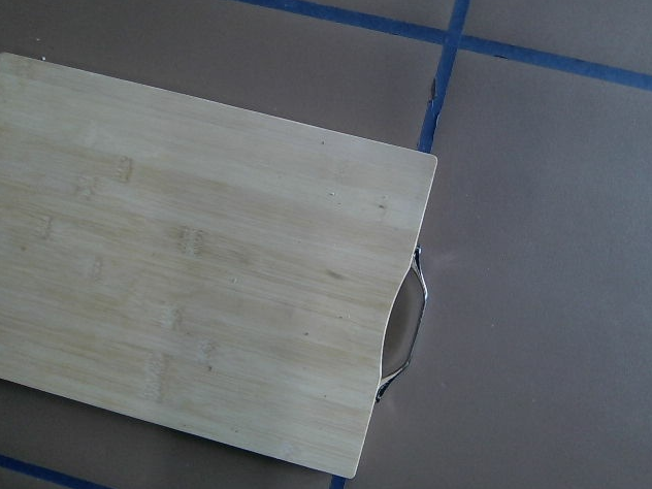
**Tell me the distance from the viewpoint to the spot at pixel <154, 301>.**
356mm

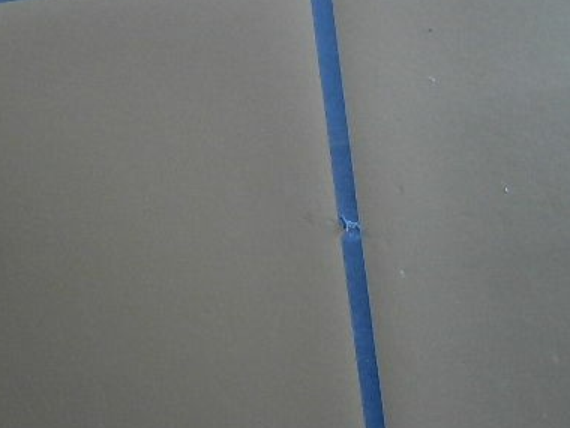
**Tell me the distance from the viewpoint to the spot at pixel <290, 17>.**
330mm

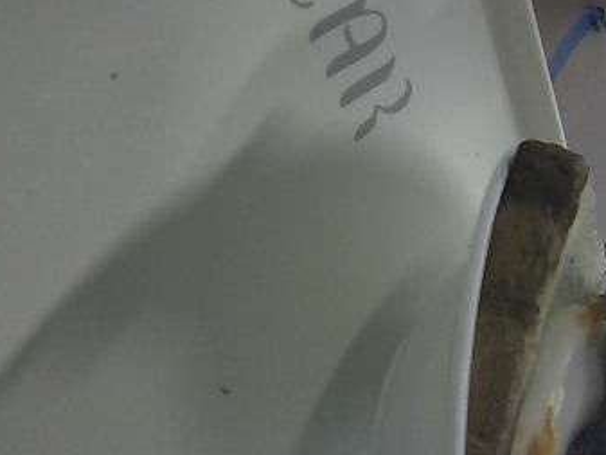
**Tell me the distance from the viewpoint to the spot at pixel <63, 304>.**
158mm

